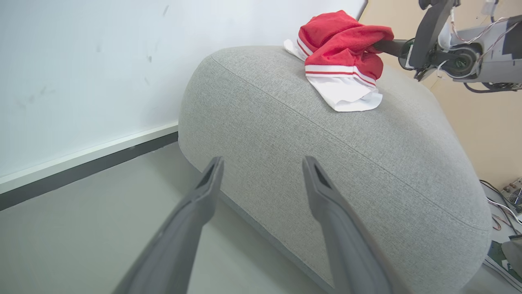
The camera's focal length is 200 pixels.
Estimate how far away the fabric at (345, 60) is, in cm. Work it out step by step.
True size ≈ 14.3 cm
Opposite edges: (314, 87), (386, 27)
Apparent size = √((386 − 314)² + (87 − 27)²) = 94 px
Distance = focal length × true size ÷ apparent size = 200 × 14.3 ÷ 94 = 30.4 cm
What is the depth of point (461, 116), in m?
1.001
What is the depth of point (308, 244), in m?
0.311
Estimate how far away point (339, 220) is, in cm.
7.6
